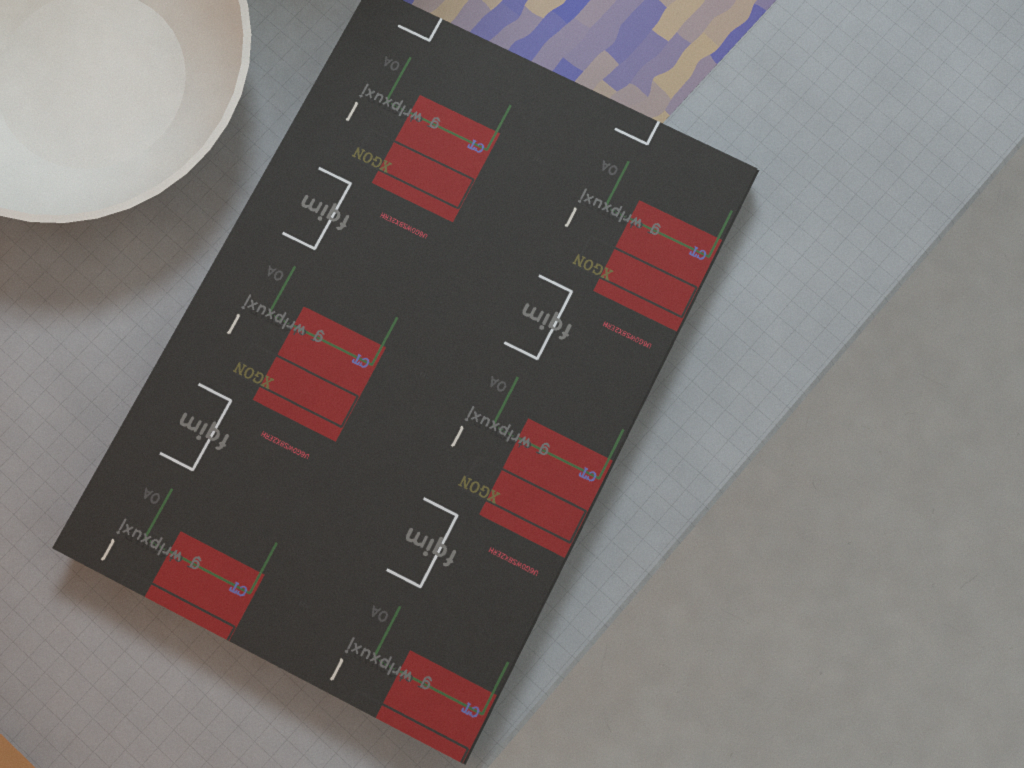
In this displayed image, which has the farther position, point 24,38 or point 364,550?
point 24,38

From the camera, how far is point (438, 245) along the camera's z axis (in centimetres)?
51.7

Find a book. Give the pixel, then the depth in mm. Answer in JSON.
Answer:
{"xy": [410, 371], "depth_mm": 508}

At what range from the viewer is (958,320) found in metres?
1.461

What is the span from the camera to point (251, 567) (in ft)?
1.623

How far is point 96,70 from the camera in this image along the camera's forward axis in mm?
545

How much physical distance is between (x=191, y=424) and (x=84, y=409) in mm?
50

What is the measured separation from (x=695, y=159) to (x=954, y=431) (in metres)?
1.008

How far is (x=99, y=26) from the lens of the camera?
21.58 inches

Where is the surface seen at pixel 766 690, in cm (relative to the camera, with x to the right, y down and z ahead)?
(26.1, 31.4, 138.9)

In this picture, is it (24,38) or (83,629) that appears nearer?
(83,629)

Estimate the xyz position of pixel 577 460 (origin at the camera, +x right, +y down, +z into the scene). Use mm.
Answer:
(24, 28, 502)

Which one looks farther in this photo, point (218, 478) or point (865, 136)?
point (865, 136)

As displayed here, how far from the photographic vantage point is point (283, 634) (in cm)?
49.0

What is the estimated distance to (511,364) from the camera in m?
0.508

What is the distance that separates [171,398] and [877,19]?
320 millimetres

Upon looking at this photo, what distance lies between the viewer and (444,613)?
0.492m

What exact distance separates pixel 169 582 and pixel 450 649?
0.105 metres
